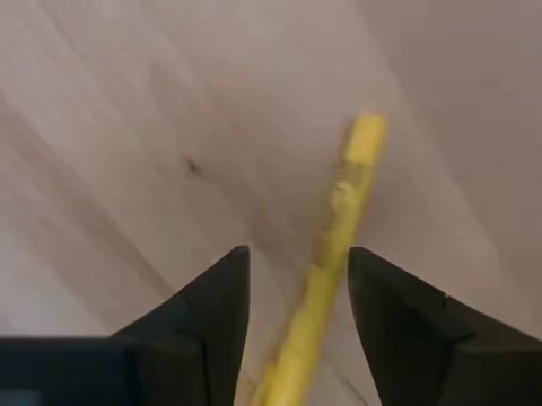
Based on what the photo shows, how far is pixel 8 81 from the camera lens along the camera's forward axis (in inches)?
3.50

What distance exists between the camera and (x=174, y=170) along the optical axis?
0.094m

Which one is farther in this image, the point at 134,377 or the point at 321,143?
the point at 321,143

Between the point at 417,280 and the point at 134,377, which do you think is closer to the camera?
the point at 134,377

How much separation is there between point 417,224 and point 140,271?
0.076 meters

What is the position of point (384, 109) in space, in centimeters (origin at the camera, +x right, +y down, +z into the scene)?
(2.9, -2.4, 9.5)

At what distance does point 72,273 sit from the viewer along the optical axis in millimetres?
97

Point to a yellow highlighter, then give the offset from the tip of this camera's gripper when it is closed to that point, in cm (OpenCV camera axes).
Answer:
(350, 179), offset (1.2, -2.4, -1.2)

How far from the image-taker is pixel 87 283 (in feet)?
0.321

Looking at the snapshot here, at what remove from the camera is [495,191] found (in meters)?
0.100

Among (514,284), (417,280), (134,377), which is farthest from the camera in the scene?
(514,284)

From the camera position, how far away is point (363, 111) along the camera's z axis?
0.312 feet

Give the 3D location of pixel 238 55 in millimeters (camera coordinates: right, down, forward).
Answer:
(-8, -37, 91)

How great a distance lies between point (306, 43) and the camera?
0.302ft

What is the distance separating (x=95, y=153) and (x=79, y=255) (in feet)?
0.090

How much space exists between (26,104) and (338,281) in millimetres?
95

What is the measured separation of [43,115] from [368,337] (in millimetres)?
97

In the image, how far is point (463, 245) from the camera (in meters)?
0.101
